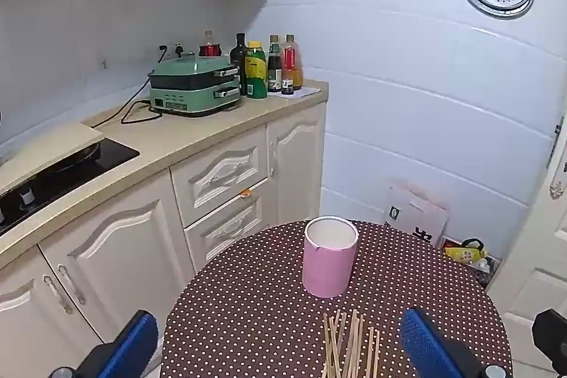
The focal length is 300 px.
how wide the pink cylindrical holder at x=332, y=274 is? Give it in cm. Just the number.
7.4
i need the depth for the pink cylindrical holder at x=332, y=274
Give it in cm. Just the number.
43.8
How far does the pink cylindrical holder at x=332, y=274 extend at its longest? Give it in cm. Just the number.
12.7
